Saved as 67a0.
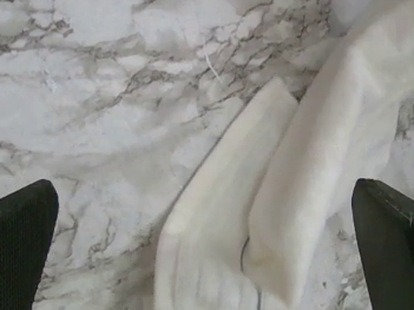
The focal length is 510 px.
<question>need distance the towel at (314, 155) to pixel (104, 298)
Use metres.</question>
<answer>About 0.181 m apart.</answer>
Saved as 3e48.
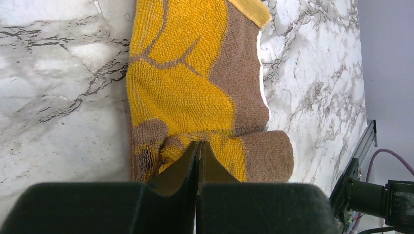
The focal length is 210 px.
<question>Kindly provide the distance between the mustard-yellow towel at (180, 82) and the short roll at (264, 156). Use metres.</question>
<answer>About 0.086 m.</answer>
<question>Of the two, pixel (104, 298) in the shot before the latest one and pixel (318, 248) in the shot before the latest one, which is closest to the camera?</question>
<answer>Pixel (104, 298) in the shot before the latest one is in front.</answer>
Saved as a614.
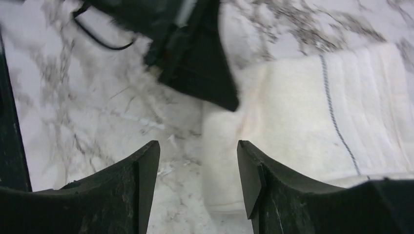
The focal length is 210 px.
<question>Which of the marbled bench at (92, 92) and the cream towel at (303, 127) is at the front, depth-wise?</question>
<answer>The cream towel is closer to the camera.</answer>
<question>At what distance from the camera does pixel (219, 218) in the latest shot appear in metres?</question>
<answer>Maybe 0.219 m.</answer>
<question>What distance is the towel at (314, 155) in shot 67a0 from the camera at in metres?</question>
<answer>Close to 0.383 m.</answer>
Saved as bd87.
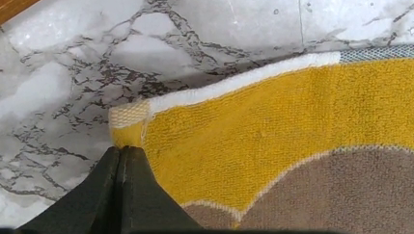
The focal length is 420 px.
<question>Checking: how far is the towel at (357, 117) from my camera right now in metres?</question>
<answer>It's about 0.212 m away.</answer>
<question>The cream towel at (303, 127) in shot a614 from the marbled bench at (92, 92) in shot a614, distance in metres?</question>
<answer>It's about 0.265 m.</answer>
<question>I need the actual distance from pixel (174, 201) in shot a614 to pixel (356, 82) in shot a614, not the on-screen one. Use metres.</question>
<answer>About 0.235 m.</answer>
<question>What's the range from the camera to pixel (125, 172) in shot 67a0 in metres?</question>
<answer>Somewhere near 0.367 m.</answer>
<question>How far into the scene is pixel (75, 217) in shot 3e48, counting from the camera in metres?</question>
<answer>About 0.030 m.</answer>
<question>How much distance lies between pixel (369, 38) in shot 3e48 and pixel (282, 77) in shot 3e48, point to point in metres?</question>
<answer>That's roughly 0.460 m.</answer>
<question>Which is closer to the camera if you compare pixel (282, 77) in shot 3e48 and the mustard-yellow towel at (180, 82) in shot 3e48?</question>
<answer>It looks like the mustard-yellow towel at (180, 82) in shot 3e48 is nearer.</answer>
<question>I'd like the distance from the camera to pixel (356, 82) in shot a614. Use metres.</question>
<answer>Depth: 0.225 m.</answer>
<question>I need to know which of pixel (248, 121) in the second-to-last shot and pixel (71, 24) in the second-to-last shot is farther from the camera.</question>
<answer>pixel (71, 24) in the second-to-last shot</answer>
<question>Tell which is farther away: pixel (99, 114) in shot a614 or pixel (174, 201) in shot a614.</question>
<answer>That's pixel (99, 114) in shot a614.</answer>
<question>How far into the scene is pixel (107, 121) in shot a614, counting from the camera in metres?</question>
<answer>0.267 m or so.</answer>
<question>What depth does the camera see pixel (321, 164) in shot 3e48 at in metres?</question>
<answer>Somewhere near 0.361 m.</answer>
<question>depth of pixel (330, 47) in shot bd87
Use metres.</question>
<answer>Roughly 0.202 m from the viewpoint.</answer>
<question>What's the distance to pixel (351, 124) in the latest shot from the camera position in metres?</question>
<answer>It's roughly 0.212 m from the lens.</answer>
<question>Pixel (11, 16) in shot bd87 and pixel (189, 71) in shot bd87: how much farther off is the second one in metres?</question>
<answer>Pixel (189, 71) in shot bd87 is 0.044 m farther back.</answer>
